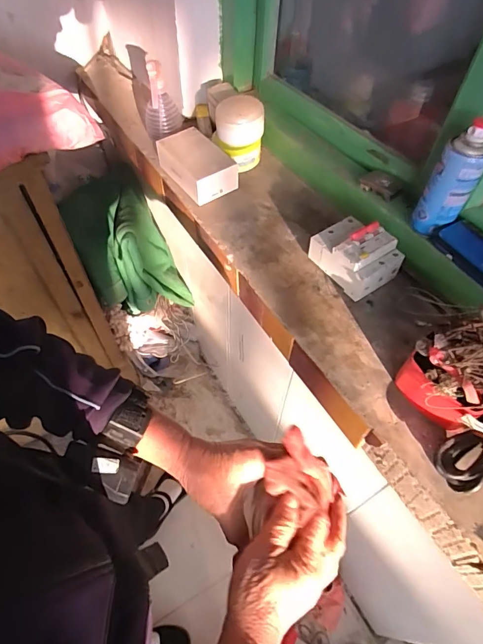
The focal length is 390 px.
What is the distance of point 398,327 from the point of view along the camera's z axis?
576mm

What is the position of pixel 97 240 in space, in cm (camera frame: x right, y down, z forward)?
(-43.3, -24.7, 111.0)

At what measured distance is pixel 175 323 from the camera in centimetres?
136.9

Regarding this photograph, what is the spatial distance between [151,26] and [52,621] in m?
1.340

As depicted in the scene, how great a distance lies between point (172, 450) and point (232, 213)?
471 mm

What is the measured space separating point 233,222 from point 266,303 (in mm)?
193

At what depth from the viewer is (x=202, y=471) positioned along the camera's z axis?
37.8 cm

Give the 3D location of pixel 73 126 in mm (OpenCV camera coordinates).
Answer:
(-303, -352, 651)

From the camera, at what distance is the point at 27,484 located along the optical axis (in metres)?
0.263

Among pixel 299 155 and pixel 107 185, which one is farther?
pixel 107 185

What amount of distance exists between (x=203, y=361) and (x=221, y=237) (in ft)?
2.761

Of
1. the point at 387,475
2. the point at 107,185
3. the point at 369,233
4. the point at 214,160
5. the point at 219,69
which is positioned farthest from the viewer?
the point at 107,185

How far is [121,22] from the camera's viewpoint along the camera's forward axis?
1.136 metres

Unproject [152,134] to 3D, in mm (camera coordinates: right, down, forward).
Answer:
(-196, -407, 805)

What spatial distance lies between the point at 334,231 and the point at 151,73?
443 mm

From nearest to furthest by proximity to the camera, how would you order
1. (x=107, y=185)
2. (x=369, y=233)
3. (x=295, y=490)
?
(x=295, y=490)
(x=369, y=233)
(x=107, y=185)

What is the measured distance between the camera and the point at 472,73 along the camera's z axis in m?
0.474

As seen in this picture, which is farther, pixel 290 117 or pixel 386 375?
pixel 290 117

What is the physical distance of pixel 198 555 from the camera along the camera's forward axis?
1.238 meters

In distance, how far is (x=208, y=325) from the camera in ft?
4.396

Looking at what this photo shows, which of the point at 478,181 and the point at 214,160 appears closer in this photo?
the point at 478,181

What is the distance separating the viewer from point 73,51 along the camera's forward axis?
1.049 meters

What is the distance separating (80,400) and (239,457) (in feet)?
0.522
